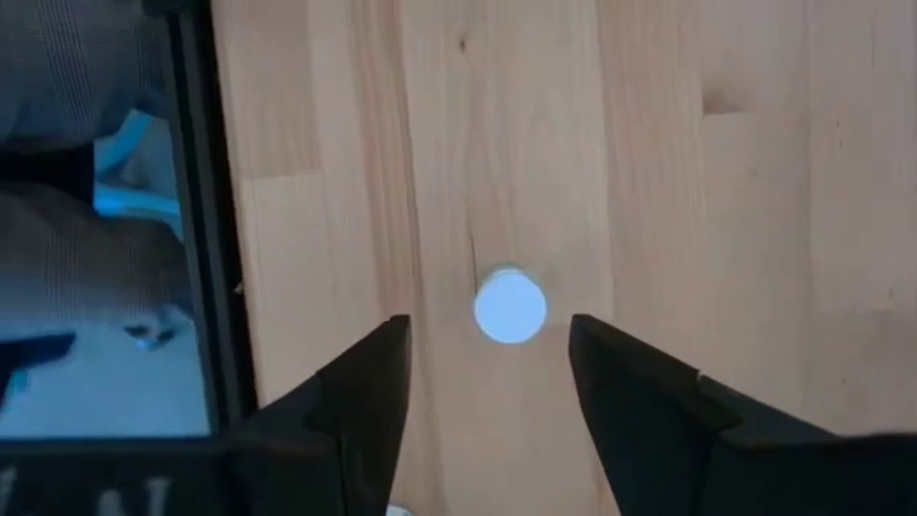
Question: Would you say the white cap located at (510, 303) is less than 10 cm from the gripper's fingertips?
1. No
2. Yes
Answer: 2

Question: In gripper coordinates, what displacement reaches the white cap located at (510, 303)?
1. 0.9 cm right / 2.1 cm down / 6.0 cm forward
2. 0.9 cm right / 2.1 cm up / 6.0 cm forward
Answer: 1

